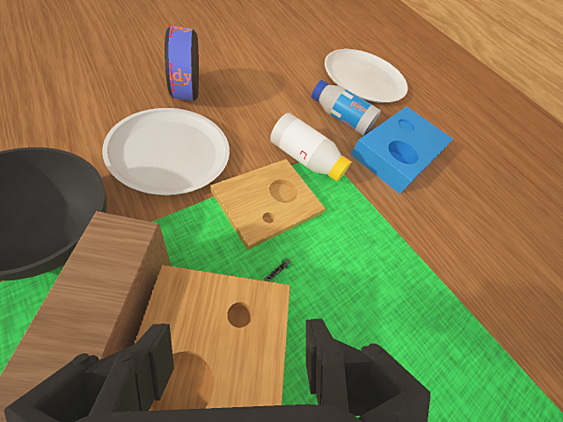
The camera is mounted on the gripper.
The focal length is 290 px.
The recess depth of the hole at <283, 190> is 0.9 cm.
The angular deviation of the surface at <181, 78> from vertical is 11 degrees.
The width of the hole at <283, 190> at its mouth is 3.4 cm.
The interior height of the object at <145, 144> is 0.9 cm.
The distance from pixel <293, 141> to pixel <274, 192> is 6.6 cm.
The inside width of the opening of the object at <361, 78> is 15.5 cm.
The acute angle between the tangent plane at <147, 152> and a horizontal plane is 0 degrees.
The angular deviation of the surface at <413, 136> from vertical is 90 degrees.
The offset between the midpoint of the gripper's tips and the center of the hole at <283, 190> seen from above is 19.0 cm.
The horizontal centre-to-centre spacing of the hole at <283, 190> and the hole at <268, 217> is 4.3 cm.
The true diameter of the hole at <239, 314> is 1.7 cm.
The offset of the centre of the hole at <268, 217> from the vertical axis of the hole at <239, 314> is 12.0 cm.
